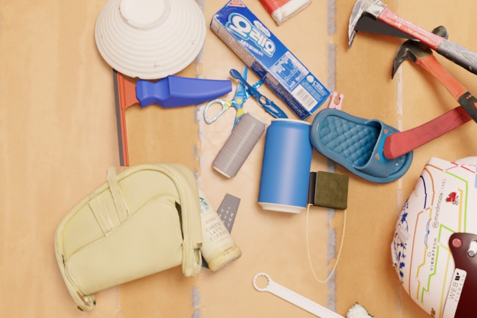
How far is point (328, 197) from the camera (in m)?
1.021
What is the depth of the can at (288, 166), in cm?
101.9
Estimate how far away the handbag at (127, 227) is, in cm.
93.6
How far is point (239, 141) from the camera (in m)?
0.996
